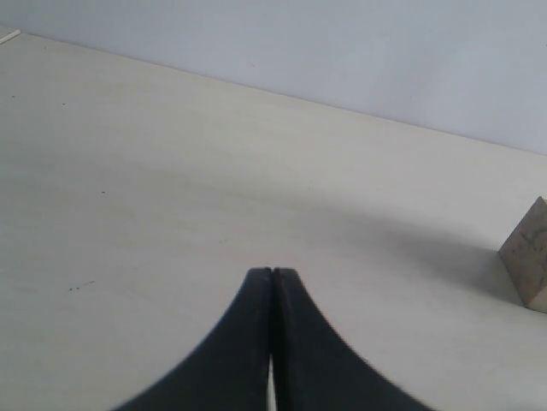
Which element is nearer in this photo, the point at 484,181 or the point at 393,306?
the point at 393,306

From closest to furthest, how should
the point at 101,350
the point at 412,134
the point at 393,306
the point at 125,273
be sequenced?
the point at 101,350
the point at 125,273
the point at 393,306
the point at 412,134

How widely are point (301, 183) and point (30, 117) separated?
31.6 centimetres

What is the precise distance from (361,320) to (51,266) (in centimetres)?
24.9

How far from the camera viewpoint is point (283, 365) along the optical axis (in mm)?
82

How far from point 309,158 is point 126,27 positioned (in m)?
0.351

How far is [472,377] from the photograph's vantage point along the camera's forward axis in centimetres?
32.9

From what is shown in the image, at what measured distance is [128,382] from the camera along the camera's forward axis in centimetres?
26.9

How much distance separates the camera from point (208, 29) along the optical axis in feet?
2.077

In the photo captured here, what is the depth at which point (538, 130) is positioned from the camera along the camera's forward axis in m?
0.696

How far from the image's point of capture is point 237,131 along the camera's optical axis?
0.558 metres

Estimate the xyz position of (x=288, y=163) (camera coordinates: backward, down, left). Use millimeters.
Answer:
(-521, -28, -21)

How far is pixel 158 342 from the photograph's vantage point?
295 mm

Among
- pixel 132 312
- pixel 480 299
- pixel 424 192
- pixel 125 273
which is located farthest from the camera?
pixel 424 192

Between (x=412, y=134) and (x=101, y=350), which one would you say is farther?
(x=412, y=134)

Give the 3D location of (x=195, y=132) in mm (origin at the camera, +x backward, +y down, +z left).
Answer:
(-532, -69, 97)

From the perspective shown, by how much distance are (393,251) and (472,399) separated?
0.490ft

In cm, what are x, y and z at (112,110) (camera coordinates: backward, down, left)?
(-53.2, -9.6, 20.0)

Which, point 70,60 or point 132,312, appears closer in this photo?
point 132,312

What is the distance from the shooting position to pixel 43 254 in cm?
33.3

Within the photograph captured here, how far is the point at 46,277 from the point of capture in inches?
12.48

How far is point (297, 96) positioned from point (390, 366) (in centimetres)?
46.7

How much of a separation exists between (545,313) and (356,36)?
42.7cm
